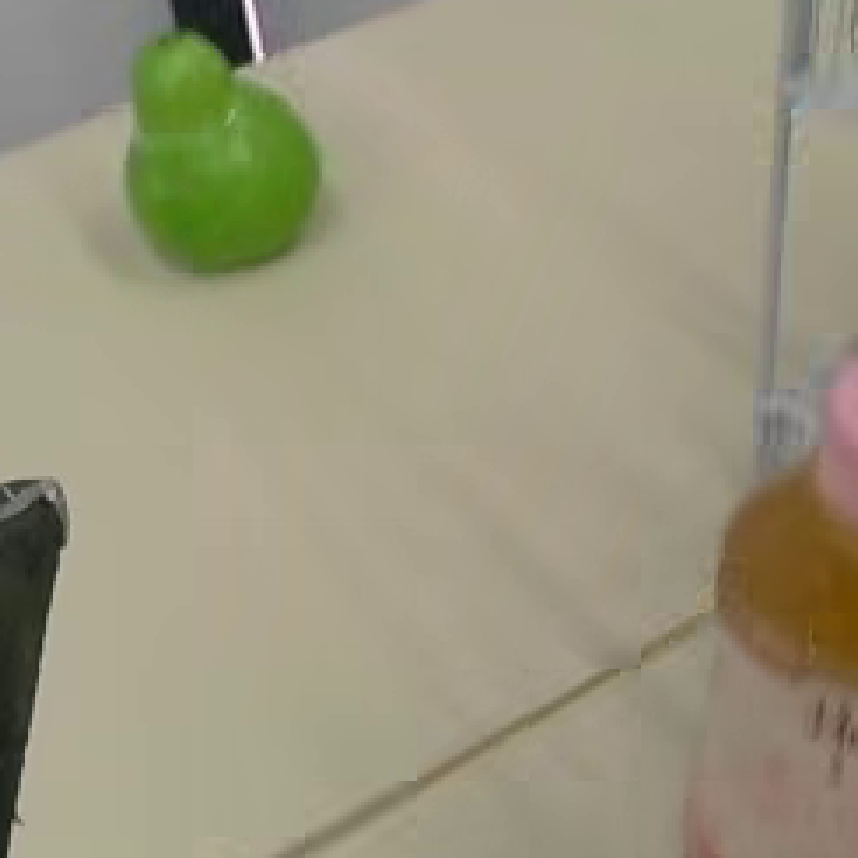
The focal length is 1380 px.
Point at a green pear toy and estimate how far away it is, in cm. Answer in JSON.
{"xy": [225, 169], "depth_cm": 49.9}
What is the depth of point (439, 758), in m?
0.35
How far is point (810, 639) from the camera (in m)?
0.23
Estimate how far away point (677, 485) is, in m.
0.42
